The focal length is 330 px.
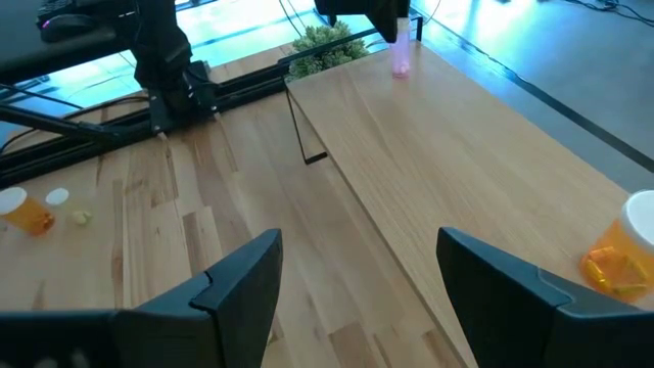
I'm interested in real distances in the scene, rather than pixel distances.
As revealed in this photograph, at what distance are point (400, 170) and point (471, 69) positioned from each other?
202.0cm

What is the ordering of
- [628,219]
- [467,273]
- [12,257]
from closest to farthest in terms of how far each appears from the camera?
[467,273]
[628,219]
[12,257]

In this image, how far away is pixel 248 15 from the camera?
2760 millimetres

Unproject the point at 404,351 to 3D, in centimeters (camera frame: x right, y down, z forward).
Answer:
(7.3, 17.4, 34.5)

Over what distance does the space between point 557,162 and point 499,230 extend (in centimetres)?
9.7

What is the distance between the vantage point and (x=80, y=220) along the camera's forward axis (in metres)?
0.498

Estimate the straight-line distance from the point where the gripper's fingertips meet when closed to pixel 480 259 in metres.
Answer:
0.038

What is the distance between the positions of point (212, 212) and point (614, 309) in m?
0.489

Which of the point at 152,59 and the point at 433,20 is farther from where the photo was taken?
the point at 433,20

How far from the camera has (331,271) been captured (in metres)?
0.410

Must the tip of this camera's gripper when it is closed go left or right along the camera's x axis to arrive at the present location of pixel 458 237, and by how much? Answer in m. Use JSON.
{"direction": "right", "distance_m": 0.026}

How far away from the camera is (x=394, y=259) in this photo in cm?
26.1

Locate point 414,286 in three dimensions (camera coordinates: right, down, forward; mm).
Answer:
(58, 74, 242)

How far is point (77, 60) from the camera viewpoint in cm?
80.5

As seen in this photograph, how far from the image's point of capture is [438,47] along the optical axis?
223.6cm

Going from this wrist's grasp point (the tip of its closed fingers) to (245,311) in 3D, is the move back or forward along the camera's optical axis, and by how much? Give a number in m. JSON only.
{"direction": "back", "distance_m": 0.037}

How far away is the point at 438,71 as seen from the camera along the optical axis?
0.401 meters

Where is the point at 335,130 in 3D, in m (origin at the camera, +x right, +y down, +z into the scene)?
(0.002, -0.059, 0.356)

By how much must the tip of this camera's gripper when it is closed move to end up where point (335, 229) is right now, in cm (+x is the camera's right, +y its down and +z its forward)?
(-0.9, 4.2, 33.9)

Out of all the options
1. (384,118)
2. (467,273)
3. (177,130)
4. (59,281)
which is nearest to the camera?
(467,273)

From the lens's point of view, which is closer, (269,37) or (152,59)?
(152,59)

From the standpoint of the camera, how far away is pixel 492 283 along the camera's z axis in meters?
0.076

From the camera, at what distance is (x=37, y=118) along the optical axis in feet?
1.708

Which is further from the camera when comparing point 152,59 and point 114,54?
point 114,54

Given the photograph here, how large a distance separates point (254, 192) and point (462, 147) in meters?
0.310

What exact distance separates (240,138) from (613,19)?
2.824 metres

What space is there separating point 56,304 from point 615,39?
2.907 m
